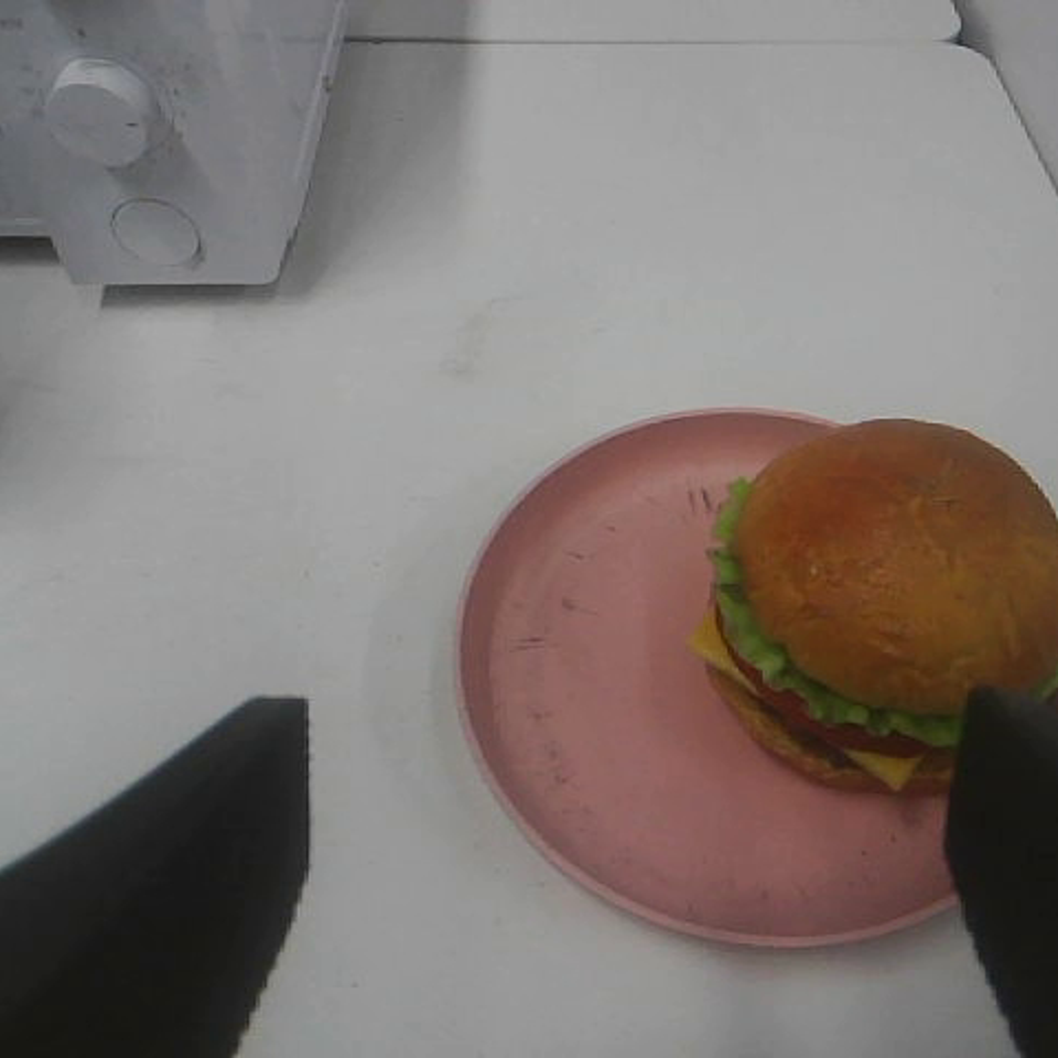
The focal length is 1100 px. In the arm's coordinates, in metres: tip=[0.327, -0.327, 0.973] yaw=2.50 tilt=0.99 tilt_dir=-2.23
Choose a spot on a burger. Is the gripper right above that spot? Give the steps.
Burger: at (898, 596)
Spot straight below the gripper: below the picture
Gap right in the picture ≈ 0.080 m
Gap up in the picture ≈ 0.105 m
Picture right, in the arm's axes = (cos(yaw), sin(yaw)) = (cos(2.50), sin(2.50)) = (-0.801, 0.598)
Picture up, in the arm's axes = (-sin(yaw), cos(yaw)) = (-0.598, -0.801)
Move = gap right × picture right + gap up × picture up = 0.080 × (-0.801, 0.598) + 0.105 × (-0.598, -0.801) = (-0.127, -0.036) m
New position = tip + move = (0.327, -0.327) + (-0.127, -0.036) = (0.200, -0.363) m
Distance to move = √((-0.127)² + (-0.036)²) = 0.132 m
Lined up (within 0.02 m)? 0.132 ≥ 0.02, so no
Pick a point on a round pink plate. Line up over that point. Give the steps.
Round pink plate: at (589, 706)
Spot straight below the gripper: below the picture
Gap right in the picture ≈ -0.001 m
Gap up in the picture ≈ 0.114 m
Picture right, in the arm's axes = (cos(yaw), sin(yaw)) = (cos(2.50), sin(2.50)) = (-0.801, 0.598)
Picture up, in the arm's axes = (-sin(yaw), cos(yaw)) = (-0.598, -0.801)
Move = gap right × picture right + gap up × picture up = -0.001 × (-0.801, 0.598) + 0.114 × (-0.598, -0.801) = (-0.067, -0.092) m
New position = tip + move = (0.327, -0.327) + (-0.067, -0.092) = (0.260, -0.419) m
Distance to move = √((-0.067)² + (-0.092)²) = 0.114 m
Lined up to begin with (within 0.02 m)? 0.114 ≥ 0.02, so no
